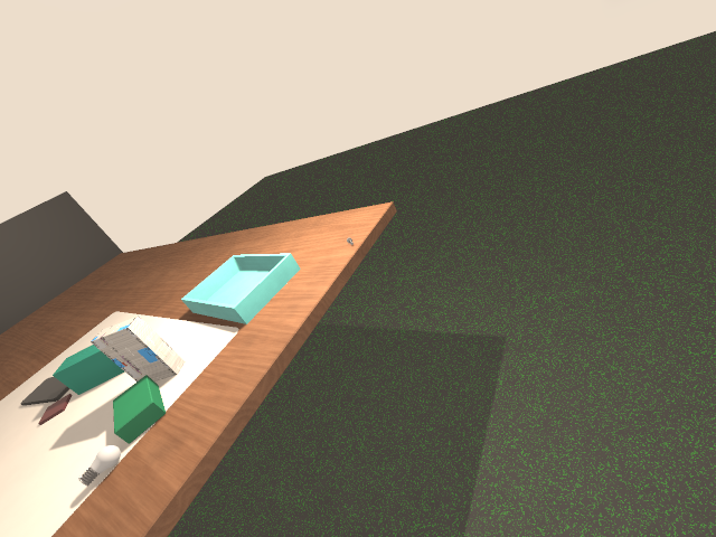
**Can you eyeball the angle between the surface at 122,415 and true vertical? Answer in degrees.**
roughly 90°

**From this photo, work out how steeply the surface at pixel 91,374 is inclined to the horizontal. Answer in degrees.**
roughly 90°

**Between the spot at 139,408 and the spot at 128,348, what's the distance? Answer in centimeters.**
roughly 11.2 centimeters

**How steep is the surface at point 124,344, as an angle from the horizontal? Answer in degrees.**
roughly 90°

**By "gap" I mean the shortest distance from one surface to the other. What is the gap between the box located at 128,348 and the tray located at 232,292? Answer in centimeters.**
roughly 10.5 centimeters

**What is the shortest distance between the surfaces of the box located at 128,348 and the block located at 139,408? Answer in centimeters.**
roughly 1.3 centimeters

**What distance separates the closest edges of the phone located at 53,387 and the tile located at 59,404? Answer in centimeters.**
roughly 1.5 centimeters

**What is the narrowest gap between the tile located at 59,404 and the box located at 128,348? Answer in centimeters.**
roughly 19.7 centimeters

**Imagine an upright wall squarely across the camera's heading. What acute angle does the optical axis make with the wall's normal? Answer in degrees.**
roughly 29°

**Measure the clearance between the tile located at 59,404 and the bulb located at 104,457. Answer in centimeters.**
roughly 28.2 centimeters

